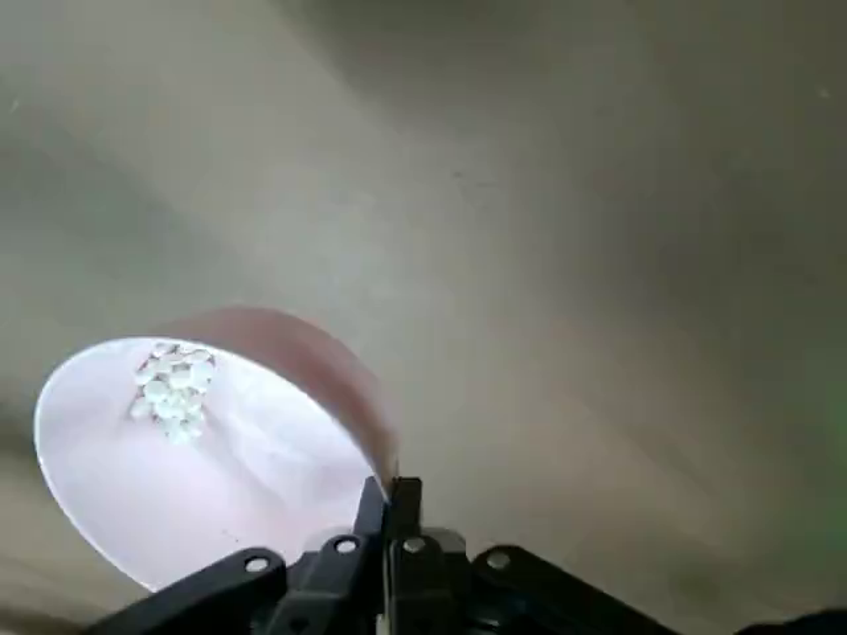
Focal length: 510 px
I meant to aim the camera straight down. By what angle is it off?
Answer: 41°
